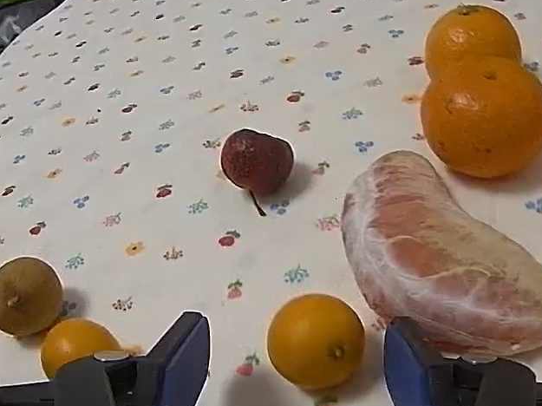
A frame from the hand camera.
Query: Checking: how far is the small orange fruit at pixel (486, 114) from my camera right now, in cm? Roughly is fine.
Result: The camera is 20 cm from the small orange fruit at pixel (486, 114).
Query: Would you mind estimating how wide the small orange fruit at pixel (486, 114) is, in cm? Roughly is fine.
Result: About 4 cm across.
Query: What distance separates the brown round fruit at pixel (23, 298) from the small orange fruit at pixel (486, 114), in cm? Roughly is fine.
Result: They're about 16 cm apart.
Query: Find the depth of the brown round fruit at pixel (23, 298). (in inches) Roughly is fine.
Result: Roughly 8 in.
